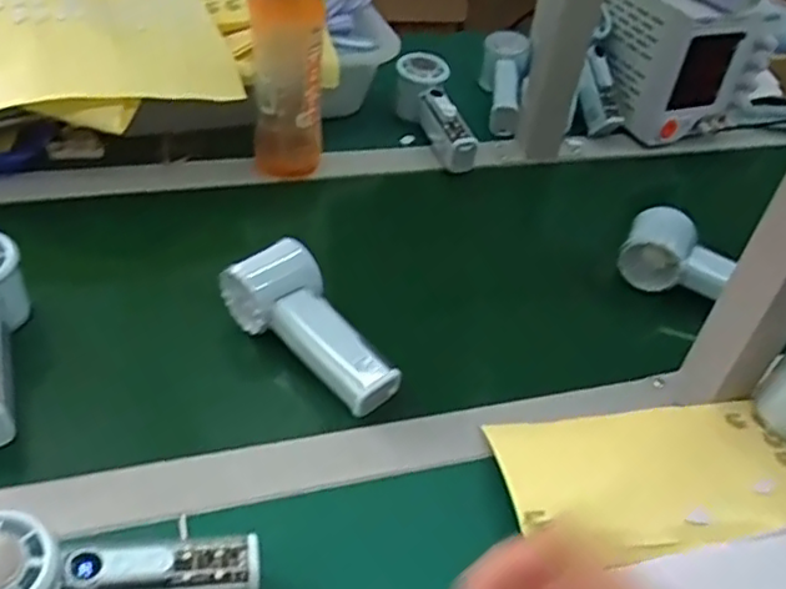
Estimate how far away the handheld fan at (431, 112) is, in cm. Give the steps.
Opposite edges: (409, 52), (457, 173)
Real size ≈ 13.9 cm
Apparent size = √((457 - 409)² + (173 - 52)²) = 130 px
Focal length ≈ 730 px
Depth = focal length × real size / apparent size = 730 × 13.9 / 130 = 78.1 cm
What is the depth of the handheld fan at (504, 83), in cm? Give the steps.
Opposite edges: (510, 30), (494, 136)
Real size ≈ 12.2 cm
Apparent size = √((510 - 494)² + (136 - 30)²) = 107 px
Depth = focal length × real size / apparent size = 730 × 12.2 / 107 = 83.2 cm
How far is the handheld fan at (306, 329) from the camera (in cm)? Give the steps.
Opposite edges: (249, 256), (369, 413)
Real size ≈ 14.4 cm
Apparent size = √((369 - 249)² + (413 - 256)²) = 198 px
Depth = focal length × real size / apparent size = 730 × 14.4 / 198 = 53.1 cm
